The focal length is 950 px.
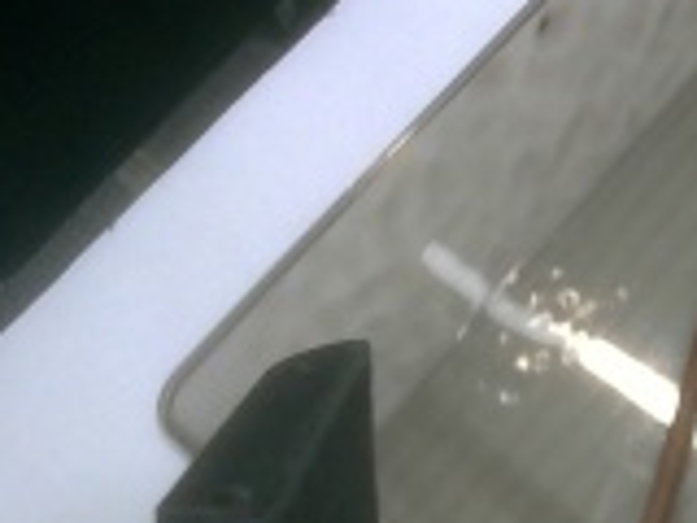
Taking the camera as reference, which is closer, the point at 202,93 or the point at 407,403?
the point at 407,403

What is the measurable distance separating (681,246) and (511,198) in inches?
2.13

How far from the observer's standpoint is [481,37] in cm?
36.9

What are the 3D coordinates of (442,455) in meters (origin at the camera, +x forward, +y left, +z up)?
(0.279, -0.028, -0.058)

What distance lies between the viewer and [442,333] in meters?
0.29

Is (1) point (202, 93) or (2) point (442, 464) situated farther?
(1) point (202, 93)

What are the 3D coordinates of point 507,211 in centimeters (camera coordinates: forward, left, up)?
(28.6, -4.9, 1.5)

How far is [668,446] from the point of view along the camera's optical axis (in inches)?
9.68

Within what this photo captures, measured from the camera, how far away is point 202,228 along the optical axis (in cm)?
37.8

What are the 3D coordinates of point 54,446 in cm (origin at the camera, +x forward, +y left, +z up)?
(35.2, 10.0, -6.6)

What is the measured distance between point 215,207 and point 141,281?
0.04 m

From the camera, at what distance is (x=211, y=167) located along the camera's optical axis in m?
0.40

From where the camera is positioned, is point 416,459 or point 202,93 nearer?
point 416,459

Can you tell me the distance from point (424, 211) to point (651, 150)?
0.295 ft

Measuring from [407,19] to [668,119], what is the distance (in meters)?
0.13

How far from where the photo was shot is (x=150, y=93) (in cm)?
46.0

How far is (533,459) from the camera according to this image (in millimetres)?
264

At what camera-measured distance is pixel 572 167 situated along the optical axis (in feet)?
0.97

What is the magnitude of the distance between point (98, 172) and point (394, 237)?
0.23m

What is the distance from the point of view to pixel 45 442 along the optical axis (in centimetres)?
35.4

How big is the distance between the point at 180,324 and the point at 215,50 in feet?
0.51
